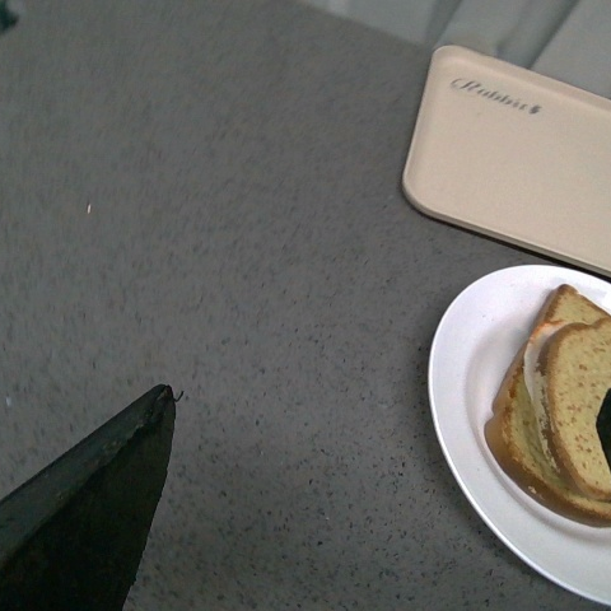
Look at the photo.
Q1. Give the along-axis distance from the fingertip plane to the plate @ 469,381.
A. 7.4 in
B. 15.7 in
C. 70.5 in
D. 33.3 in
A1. A. 7.4 in

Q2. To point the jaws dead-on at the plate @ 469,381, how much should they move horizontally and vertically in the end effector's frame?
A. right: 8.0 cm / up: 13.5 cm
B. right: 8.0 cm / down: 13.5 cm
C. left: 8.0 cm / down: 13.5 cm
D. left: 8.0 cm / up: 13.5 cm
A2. B. right: 8.0 cm / down: 13.5 cm

